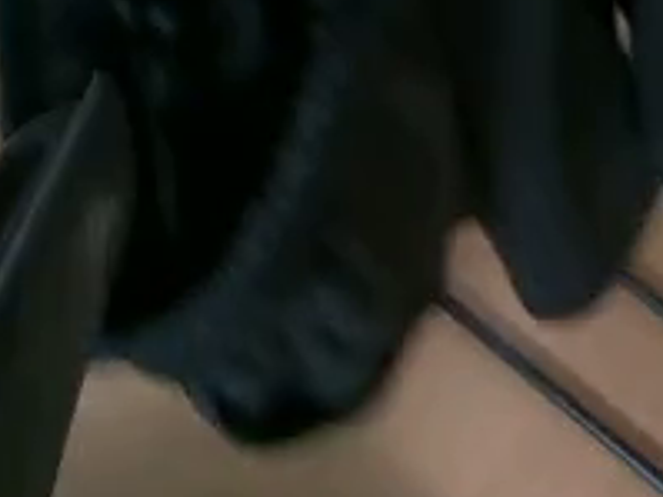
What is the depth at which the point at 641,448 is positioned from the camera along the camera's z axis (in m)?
1.230

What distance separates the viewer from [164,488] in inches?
50.60

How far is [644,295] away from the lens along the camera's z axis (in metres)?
1.284

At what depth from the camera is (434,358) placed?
1.290m

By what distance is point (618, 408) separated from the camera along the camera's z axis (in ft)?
4.101
